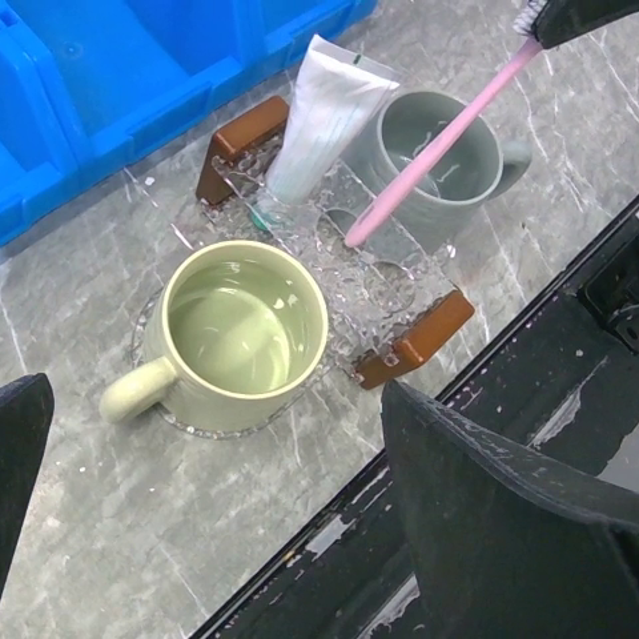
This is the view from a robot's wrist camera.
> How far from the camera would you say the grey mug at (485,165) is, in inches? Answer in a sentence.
The range from the camera to the grey mug at (485,165) is 15.6 inches.
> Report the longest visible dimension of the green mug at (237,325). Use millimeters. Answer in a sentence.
Physically, the green mug at (237,325) is about 124 millimeters in length.
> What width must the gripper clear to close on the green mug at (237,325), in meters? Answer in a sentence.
The real-world width of the green mug at (237,325) is close to 0.084 meters.
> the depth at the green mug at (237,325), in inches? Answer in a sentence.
The green mug at (237,325) sits 15.6 inches from the camera.
